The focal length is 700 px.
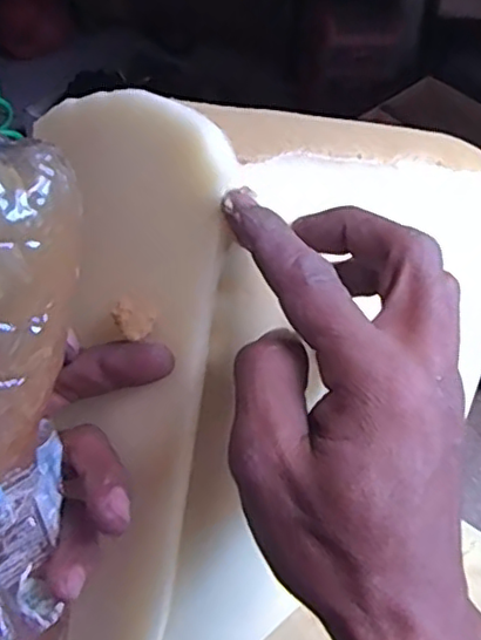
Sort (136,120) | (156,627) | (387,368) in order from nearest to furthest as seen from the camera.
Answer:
(387,368)
(136,120)
(156,627)

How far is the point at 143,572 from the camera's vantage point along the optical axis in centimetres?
30.5

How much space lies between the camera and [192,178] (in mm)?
259

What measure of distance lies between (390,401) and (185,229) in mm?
100

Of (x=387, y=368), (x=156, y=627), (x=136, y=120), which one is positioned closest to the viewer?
(x=387, y=368)

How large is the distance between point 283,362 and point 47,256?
0.09m

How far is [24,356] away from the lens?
0.760 feet

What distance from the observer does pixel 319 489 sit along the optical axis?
0.21 metres

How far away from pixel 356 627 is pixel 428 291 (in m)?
0.11

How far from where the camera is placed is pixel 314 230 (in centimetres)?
26.4

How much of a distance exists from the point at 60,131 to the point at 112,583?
7.68 inches

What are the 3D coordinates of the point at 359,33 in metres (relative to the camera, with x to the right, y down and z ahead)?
(0.201, -0.483, 1.148)

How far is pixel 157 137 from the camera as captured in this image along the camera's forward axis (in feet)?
0.88

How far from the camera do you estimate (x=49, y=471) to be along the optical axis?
0.28 m

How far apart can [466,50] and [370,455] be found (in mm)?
1293

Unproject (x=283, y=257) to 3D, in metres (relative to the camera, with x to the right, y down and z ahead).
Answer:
(0.015, -0.021, 0.235)

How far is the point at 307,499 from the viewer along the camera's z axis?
21.3cm

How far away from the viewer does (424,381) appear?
0.22 meters

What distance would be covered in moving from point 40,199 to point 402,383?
0.413 ft

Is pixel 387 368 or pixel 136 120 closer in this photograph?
pixel 387 368

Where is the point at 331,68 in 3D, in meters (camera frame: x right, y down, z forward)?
(0.156, -0.431, 1.171)
